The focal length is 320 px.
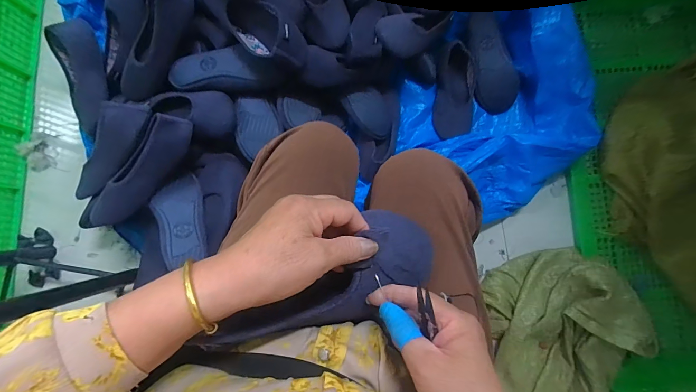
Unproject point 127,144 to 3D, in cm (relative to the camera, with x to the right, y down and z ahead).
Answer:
(-43.5, -10.1, 63.2)

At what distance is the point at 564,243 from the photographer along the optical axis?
2.674 ft

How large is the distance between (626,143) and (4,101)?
5.016 ft

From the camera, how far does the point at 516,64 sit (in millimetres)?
802

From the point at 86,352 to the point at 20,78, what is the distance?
3.252ft

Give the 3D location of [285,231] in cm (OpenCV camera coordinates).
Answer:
(-4.4, 2.5, 22.9)

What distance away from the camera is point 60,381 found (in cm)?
17.8

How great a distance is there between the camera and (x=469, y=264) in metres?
0.353

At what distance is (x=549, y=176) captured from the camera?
80.7 cm

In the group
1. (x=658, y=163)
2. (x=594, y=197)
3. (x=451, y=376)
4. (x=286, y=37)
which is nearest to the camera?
(x=451, y=376)

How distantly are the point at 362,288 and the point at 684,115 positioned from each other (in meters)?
1.058

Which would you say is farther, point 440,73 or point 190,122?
point 440,73

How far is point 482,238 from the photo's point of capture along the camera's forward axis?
0.831m

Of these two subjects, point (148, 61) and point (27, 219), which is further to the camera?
point (27, 219)

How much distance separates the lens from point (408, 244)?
30.7 centimetres

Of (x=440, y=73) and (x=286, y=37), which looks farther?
(x=440, y=73)

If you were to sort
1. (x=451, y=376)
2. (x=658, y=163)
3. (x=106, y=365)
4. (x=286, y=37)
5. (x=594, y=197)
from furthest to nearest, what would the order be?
1. (x=594, y=197)
2. (x=658, y=163)
3. (x=286, y=37)
4. (x=451, y=376)
5. (x=106, y=365)

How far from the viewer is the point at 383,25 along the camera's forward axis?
0.693 m

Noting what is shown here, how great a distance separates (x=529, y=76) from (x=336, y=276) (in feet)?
2.539

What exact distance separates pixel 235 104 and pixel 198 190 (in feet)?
0.667

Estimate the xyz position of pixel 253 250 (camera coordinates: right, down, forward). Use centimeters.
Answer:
(-6.5, 3.7, 22.0)

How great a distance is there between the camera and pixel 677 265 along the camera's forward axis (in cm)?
90.4

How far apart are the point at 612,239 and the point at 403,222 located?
0.805 m
